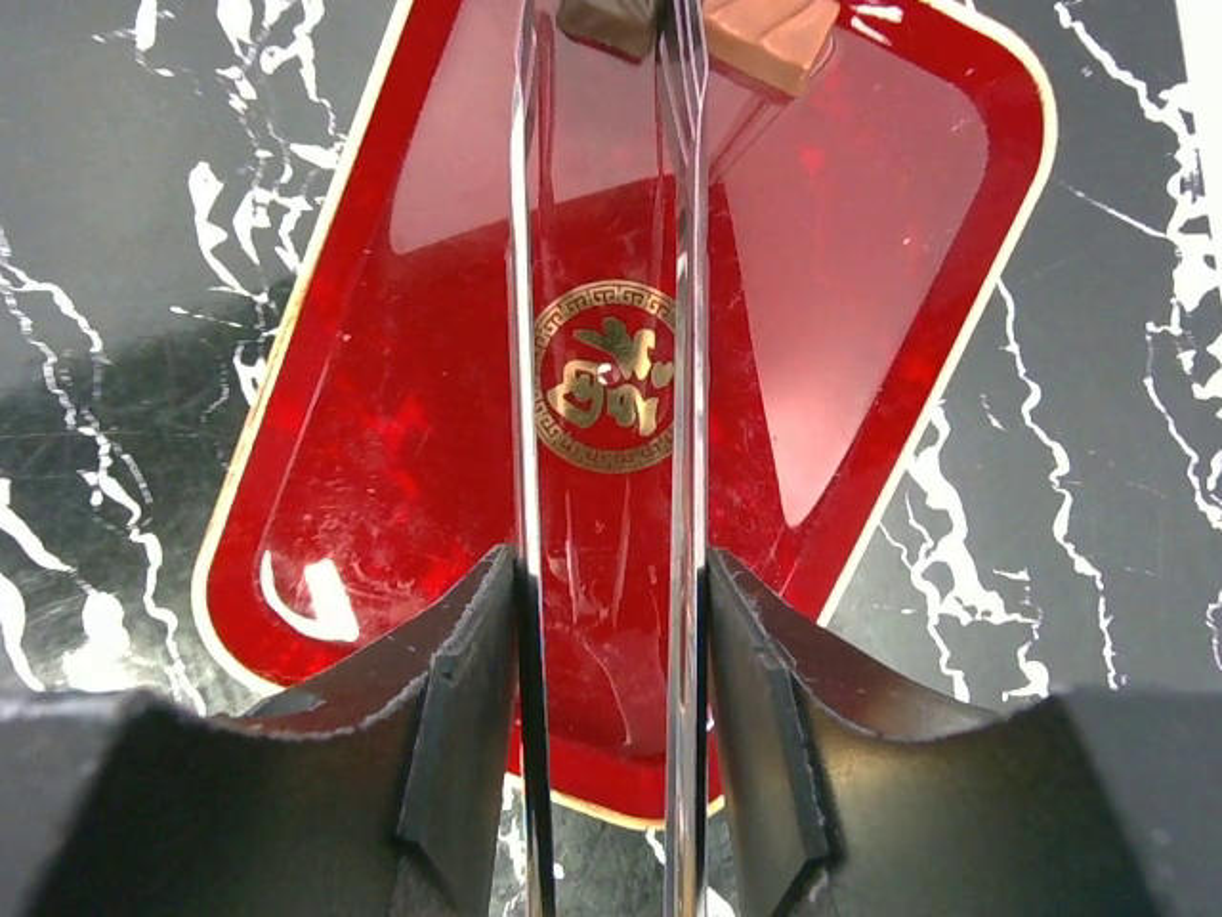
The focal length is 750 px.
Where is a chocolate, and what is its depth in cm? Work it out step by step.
Pixel: (770, 39)
Endpoints: (709, 48), (821, 48)
Apparent span = 821 - 709 = 112 px
Actual span: about 2.9 cm
Distance from the camera = focal length * actual span / apparent span = 750 * 2.9 / 112 = 19.4 cm
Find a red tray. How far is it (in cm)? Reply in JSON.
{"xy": [875, 195], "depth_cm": 21.0}
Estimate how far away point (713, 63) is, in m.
0.203
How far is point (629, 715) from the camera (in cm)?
23.4
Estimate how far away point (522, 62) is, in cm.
20.0
